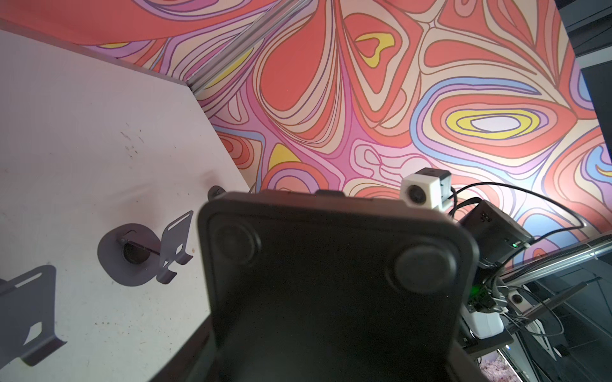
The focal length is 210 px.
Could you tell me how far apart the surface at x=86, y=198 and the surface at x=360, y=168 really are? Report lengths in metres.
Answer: 0.620 m
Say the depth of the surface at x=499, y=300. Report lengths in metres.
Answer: 0.295 m
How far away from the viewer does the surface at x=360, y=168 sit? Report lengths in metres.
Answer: 0.688 m
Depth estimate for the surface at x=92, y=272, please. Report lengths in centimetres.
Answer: 25.7 cm
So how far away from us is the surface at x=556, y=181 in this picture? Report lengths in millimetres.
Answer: 612 mm
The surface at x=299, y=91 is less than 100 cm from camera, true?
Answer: Yes
